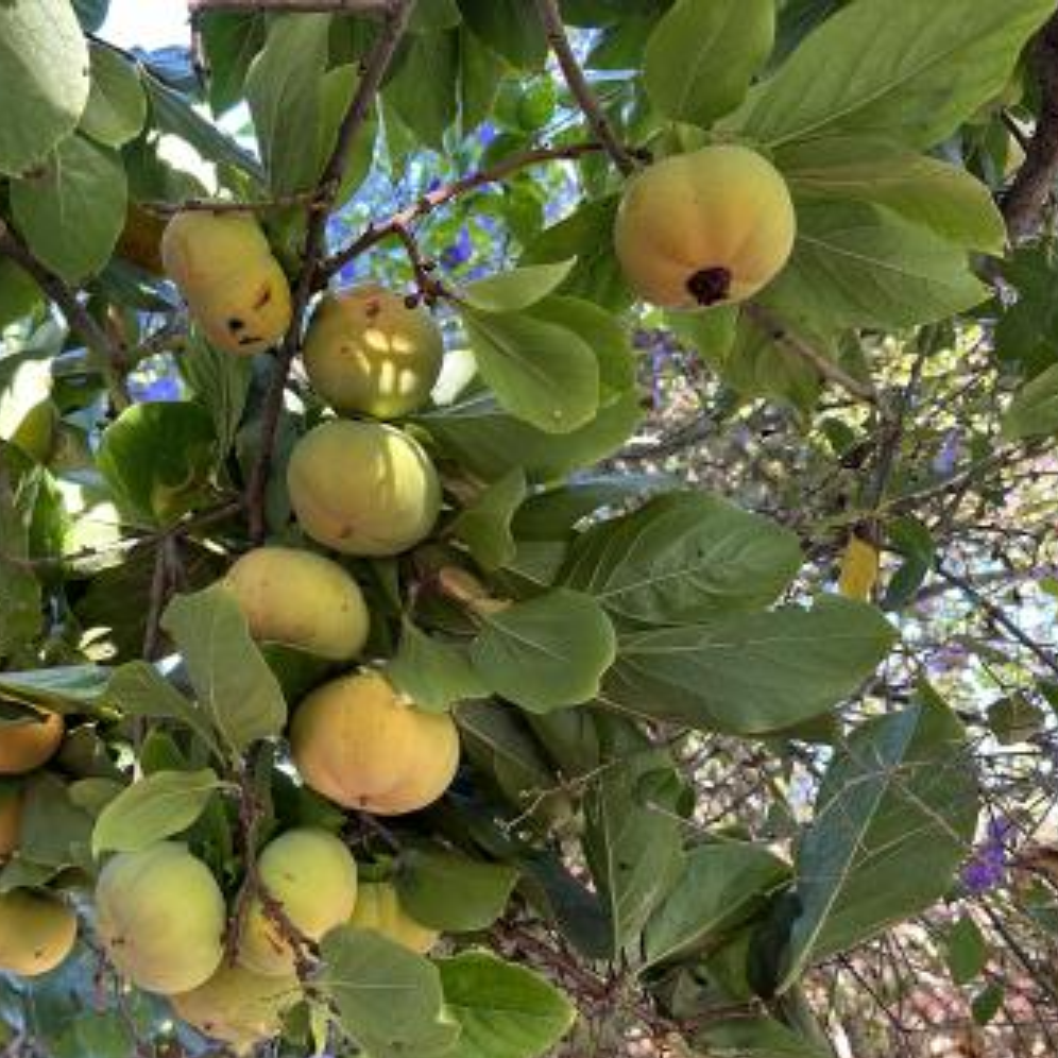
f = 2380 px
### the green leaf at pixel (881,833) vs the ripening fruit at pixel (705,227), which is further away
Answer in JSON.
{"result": "green leaf"}

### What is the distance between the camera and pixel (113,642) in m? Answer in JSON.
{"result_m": 1.000}

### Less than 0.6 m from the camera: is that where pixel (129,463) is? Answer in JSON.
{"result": false}

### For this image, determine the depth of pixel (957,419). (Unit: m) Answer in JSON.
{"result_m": 1.410}

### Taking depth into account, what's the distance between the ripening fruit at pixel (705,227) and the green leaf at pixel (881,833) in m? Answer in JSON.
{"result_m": 0.305}

